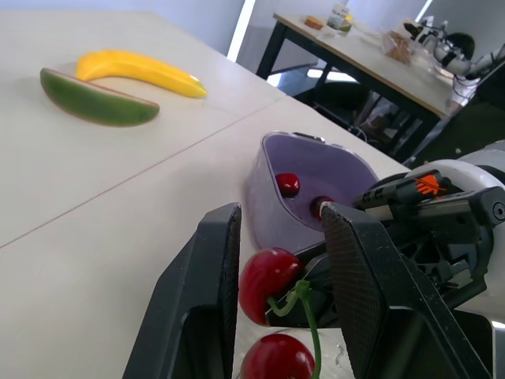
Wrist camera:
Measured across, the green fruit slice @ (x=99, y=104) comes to 4.3 centimeters.
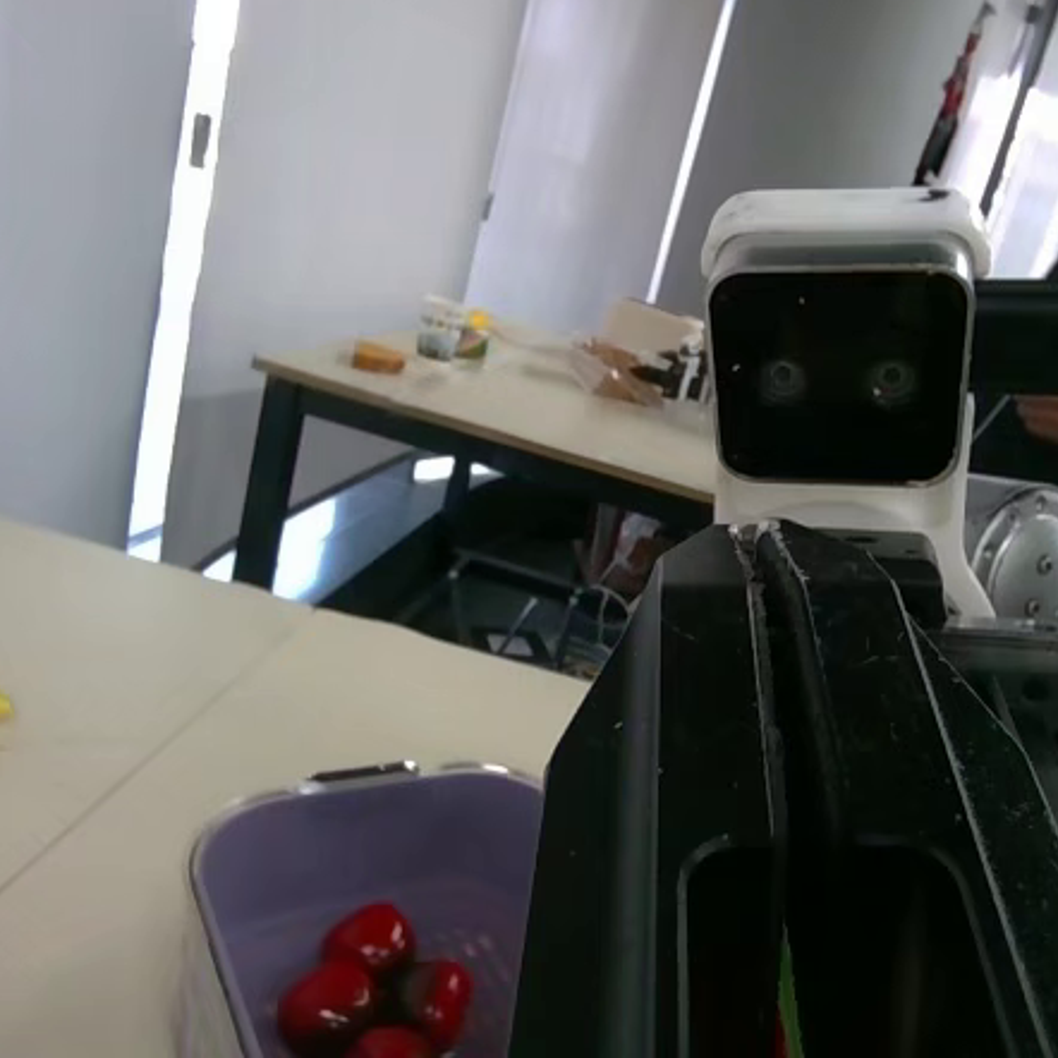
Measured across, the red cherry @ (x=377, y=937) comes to 3.0 centimeters.
